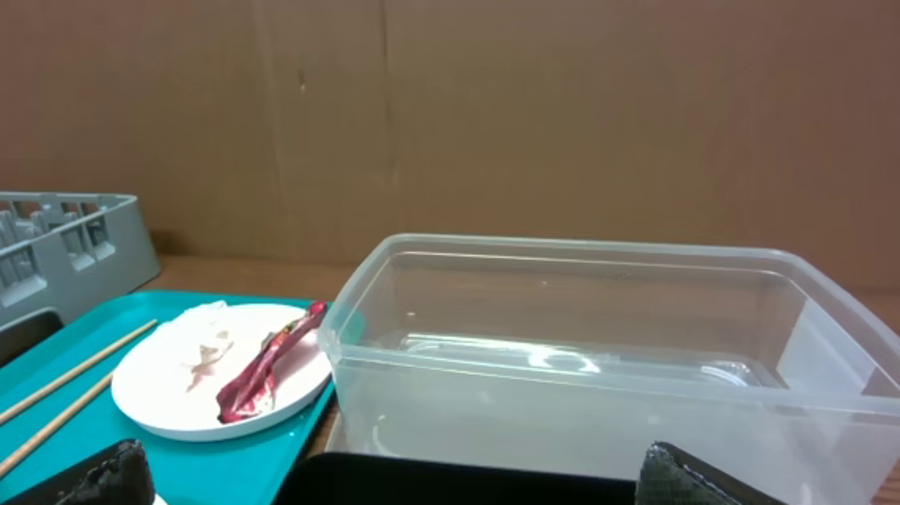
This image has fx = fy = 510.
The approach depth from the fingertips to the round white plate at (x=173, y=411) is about 25.0cm.
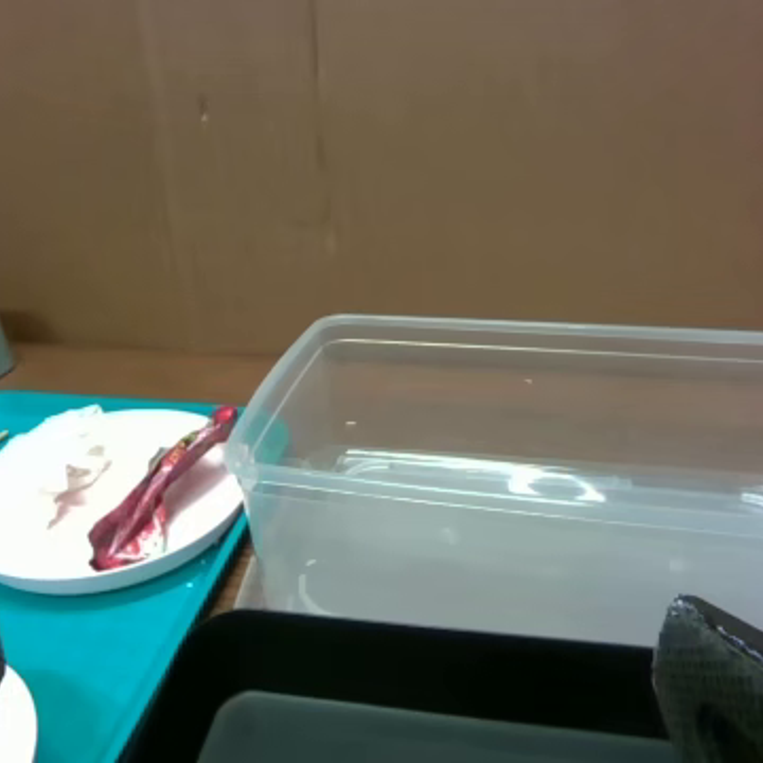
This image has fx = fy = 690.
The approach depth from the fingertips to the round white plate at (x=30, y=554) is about 25.0cm.
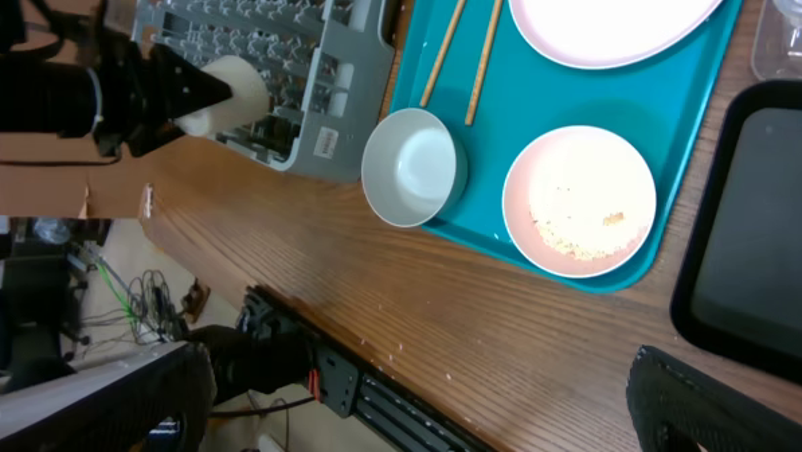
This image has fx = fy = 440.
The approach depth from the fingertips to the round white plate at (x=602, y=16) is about 34.1cm.
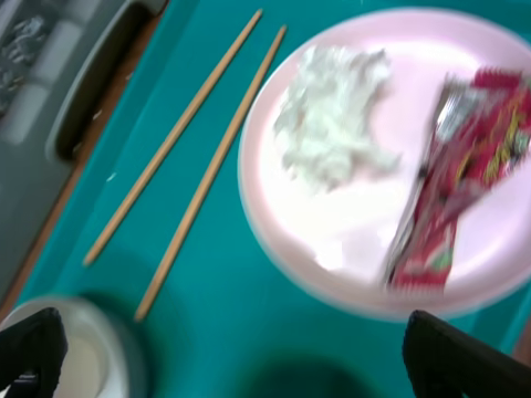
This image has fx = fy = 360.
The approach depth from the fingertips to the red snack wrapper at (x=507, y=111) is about 11.3cm.
